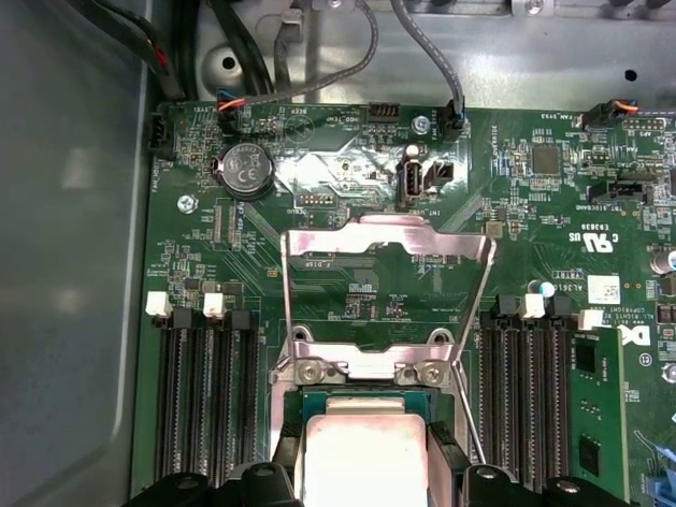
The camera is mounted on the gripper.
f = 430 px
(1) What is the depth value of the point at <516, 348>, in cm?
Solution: It's roughly 16.3 cm from the lens.
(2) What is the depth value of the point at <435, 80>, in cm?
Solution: It's roughly 19.3 cm from the lens.
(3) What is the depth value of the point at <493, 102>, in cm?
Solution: It's roughly 19.2 cm from the lens.
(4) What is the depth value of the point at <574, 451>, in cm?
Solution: It's roughly 15.7 cm from the lens.
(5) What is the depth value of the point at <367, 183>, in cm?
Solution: It's roughly 17.4 cm from the lens.
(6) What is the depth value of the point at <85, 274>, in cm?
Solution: It's roughly 13.4 cm from the lens.
